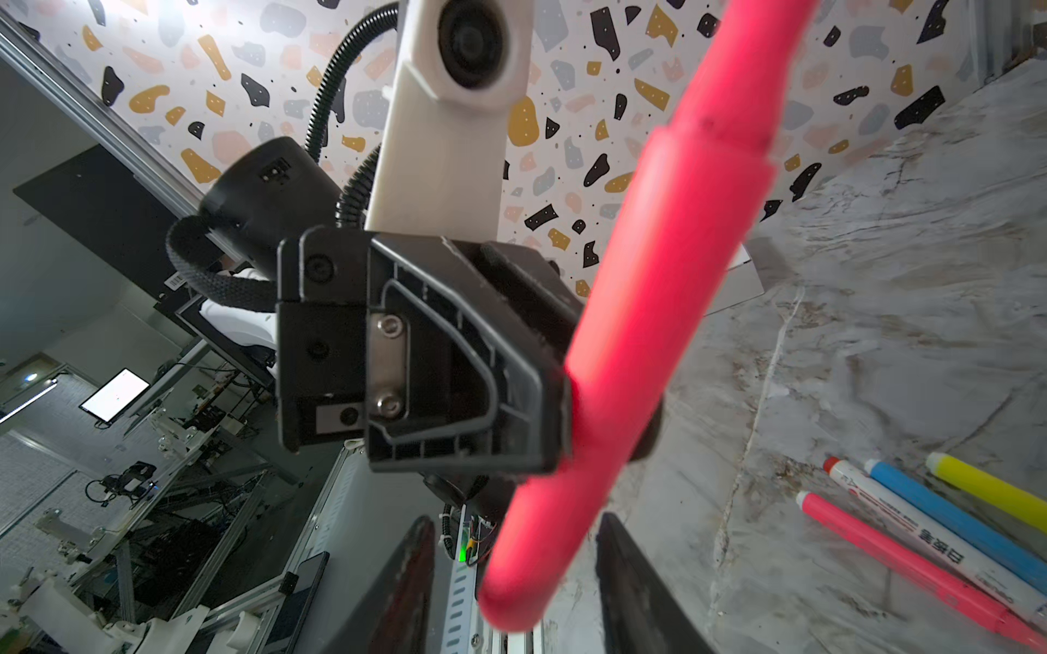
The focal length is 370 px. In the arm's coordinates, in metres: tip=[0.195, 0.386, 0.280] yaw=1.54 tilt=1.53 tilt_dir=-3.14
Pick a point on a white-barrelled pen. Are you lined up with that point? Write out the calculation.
White-barrelled pen: pixel (907, 524)
Where the gripper would land if lowered vertically: (518, 534)
Offset right in the image ~ 0.133 m
Offset up in the image ~ 0.087 m
Image right, in the arm's axes = (cos(yaw), sin(yaw)) = (cos(1.54), sin(1.54)) = (0.031, 1.000)
Image up, in the arm's axes = (-sin(yaw), cos(yaw)) = (-1.000, 0.031)
Move = offset right * image right + offset up * image up = 0.133 * (0.031, 1.000) + 0.087 * (-1.000, 0.031) = (-0.083, 0.136) m
Goal = tip + move = (0.195, 0.386) + (-0.083, 0.136) = (0.112, 0.522) m
Distance to move = sqrt((-0.083)**2 + 0.136**2) = 0.159 m
Lined up (within 0.02 m)? 0.159 >= 0.02, so no
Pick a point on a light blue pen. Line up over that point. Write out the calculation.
Light blue pen: pixel (951, 515)
Where the gripper would land if lowered vertically: (518, 534)
Offset right in the image ~ 0.154 m
Offset up in the image ~ 0.085 m
Image right, in the arm's axes = (cos(yaw), sin(yaw)) = (cos(1.54), sin(1.54)) = (0.031, 1.000)
Image up, in the arm's axes = (-sin(yaw), cos(yaw)) = (-1.000, 0.031)
Move = offset right * image right + offset up * image up = 0.154 * (0.031, 1.000) + 0.085 * (-1.000, 0.031) = (-0.080, 0.157) m
Goal = tip + move = (0.195, 0.386) + (-0.080, 0.157) = (0.115, 0.543) m
Distance to move = sqrt((-0.080)**2 + 0.157**2) = 0.176 m
Already lined up (within 0.02 m)? 0.176 >= 0.02, so no
